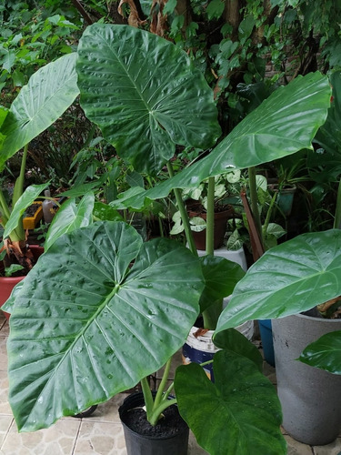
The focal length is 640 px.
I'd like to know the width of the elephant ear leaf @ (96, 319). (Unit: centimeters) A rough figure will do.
Around 42 cm across.

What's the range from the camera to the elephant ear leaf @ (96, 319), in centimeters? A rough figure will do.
Roughly 171 cm.

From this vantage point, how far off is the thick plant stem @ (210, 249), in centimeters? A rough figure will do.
Its depth is about 211 cm.

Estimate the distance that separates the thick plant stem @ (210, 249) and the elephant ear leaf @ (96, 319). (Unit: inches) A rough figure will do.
I get 21 in.

